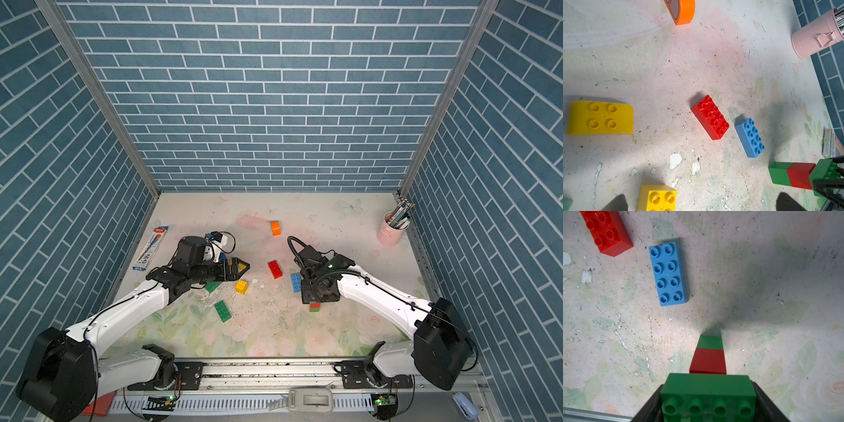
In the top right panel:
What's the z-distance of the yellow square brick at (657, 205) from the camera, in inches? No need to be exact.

6 inches

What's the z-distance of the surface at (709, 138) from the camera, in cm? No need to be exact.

25 centimeters

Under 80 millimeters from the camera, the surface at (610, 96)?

no

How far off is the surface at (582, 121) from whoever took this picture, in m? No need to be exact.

0.15 meters

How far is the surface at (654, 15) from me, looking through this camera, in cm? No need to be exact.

25 centimeters

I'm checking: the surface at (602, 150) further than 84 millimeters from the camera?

yes

